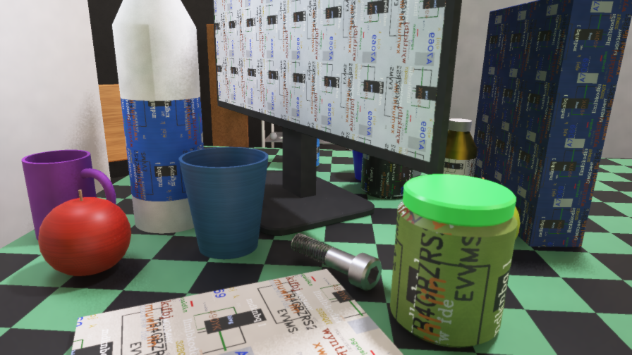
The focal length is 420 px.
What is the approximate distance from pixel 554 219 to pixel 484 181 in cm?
19.2

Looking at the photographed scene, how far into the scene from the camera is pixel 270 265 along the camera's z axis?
1.389 ft

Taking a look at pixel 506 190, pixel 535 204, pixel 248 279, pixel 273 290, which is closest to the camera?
pixel 506 190

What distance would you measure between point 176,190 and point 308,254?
0.178m

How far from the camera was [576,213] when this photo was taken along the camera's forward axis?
0.464 m

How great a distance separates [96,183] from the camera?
94.2cm

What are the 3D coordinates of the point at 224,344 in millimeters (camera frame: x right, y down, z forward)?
(-64, 116, 291)

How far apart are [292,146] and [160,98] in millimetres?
198

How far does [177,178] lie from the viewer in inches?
18.94

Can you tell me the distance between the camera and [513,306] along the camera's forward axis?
1.190 ft

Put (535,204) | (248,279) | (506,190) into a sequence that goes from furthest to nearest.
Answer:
(535,204) > (248,279) > (506,190)

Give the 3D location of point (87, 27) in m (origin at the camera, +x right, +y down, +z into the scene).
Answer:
(-0.486, -0.320, 0.889)

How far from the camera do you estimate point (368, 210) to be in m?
0.555

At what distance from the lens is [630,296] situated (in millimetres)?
381

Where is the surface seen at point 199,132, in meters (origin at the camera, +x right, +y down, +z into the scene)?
(-0.138, -0.053, 0.499)

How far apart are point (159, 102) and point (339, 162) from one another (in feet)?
1.434

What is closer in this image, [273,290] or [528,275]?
[273,290]

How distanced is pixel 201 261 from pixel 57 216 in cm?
13.6

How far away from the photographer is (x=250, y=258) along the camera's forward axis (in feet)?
1.433

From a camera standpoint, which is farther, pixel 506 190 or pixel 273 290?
pixel 273 290

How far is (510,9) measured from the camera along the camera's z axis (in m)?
0.532

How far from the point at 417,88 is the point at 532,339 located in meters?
0.221

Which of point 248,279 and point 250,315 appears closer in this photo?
point 250,315
